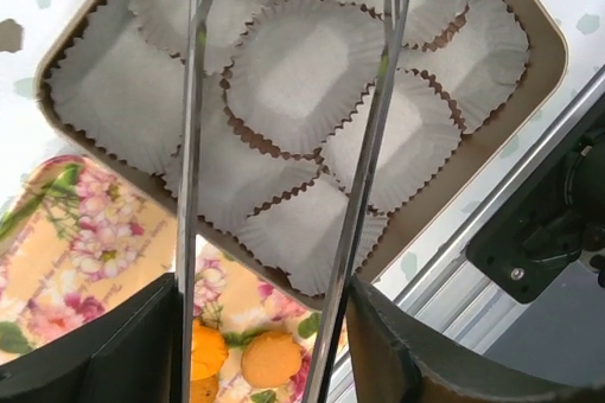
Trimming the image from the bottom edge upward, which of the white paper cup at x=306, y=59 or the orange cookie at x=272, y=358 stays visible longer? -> the white paper cup
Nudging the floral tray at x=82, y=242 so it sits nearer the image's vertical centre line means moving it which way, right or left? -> right
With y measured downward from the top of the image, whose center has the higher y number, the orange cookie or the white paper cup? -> the orange cookie
